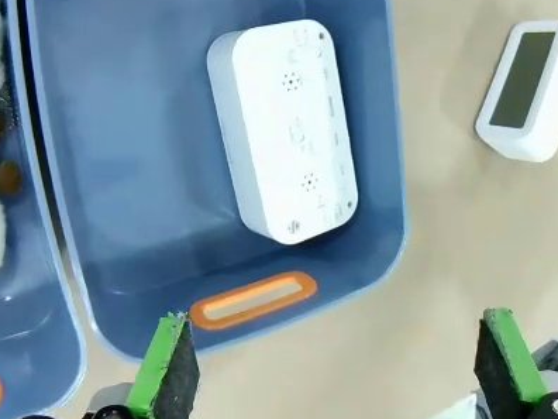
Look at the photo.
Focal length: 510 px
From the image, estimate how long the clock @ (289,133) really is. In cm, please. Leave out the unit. 13.7
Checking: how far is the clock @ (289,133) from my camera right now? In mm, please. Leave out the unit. 311
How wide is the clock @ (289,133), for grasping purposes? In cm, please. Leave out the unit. 8.0
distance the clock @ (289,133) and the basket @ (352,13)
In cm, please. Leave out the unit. 8.8
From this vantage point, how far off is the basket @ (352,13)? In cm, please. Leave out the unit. 31.7
